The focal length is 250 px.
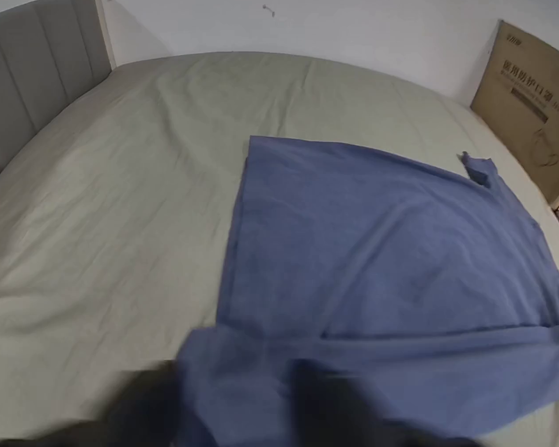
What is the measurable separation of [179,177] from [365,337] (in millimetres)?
271

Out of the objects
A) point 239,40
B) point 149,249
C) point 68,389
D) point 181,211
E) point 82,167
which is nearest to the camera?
point 68,389

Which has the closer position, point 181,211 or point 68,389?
point 68,389

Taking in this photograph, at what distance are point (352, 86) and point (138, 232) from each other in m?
0.636

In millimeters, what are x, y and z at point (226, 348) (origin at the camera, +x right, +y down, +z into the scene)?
(-39, 96, 173)

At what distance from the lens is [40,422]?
0.092 metres

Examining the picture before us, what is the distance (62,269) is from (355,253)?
0.310 m

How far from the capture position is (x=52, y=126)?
403 millimetres

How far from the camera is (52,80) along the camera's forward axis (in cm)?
40.4

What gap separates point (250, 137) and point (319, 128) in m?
0.125

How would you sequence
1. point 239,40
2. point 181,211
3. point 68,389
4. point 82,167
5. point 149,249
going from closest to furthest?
1. point 68,389
2. point 149,249
3. point 181,211
4. point 82,167
5. point 239,40

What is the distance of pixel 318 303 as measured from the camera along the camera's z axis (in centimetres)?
21.3

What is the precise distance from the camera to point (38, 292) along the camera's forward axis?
0.168 meters

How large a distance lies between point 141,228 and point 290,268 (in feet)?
0.526

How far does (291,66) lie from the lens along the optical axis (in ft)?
2.176

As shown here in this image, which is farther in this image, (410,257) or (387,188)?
(387,188)

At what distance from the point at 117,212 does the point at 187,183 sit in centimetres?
9.0

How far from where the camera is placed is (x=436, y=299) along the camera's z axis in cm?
23.4

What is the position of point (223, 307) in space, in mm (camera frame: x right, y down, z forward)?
(-46, 70, 197)

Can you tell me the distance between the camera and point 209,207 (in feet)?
0.874

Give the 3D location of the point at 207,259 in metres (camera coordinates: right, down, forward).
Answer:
(-0.067, 0.033, 0.225)

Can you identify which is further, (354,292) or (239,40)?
(239,40)

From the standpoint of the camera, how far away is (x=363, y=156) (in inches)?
14.72
